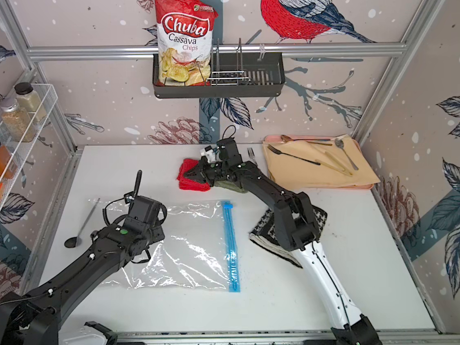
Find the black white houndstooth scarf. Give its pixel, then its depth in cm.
(264, 232), 92.9 cm
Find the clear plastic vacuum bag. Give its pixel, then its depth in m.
(196, 251), 0.877 m
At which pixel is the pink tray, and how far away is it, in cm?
(280, 137), 125.3 cm
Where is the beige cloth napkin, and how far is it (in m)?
(337, 161), 1.170 m
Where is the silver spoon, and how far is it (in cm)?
(339, 142), 122.8 cm
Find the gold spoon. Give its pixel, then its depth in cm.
(285, 138), 124.7 cm
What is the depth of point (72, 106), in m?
1.14
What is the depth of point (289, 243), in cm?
71.5
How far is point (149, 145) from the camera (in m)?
1.28
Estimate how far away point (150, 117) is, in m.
1.20
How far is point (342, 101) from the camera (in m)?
1.16
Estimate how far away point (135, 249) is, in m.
0.62
